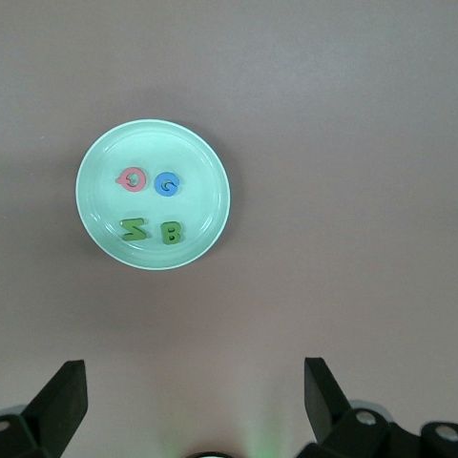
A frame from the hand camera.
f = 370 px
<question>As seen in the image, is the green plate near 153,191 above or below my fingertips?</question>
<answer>above</answer>
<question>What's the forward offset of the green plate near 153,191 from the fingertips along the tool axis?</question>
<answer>34.3 centimeters</answer>
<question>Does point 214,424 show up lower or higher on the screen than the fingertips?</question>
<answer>lower</answer>
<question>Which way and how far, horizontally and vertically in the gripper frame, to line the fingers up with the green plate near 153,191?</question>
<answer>7.5 centimeters left; 7.3 centimeters up</answer>
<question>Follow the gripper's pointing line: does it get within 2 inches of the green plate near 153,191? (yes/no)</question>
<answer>no</answer>
